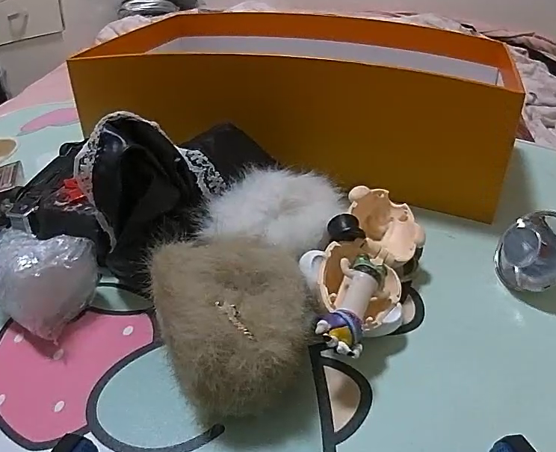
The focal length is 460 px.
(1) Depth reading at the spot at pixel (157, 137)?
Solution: 5.9 inches
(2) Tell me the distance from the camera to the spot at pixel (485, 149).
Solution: 7.4 inches
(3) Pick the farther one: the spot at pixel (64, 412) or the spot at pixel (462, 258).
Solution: the spot at pixel (462, 258)
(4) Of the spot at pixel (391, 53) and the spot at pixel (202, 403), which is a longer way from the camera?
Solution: the spot at pixel (391, 53)
